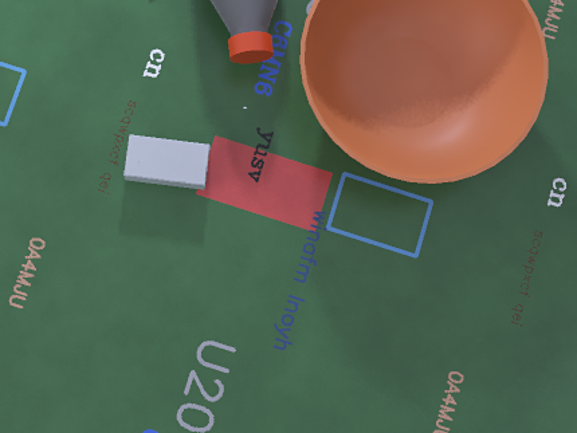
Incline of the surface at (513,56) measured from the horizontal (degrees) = 58 deg
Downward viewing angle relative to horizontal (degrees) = 80 deg
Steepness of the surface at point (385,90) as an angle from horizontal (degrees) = 0 deg
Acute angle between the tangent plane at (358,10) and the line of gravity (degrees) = 43 deg
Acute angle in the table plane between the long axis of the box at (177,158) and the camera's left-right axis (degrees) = 6 deg
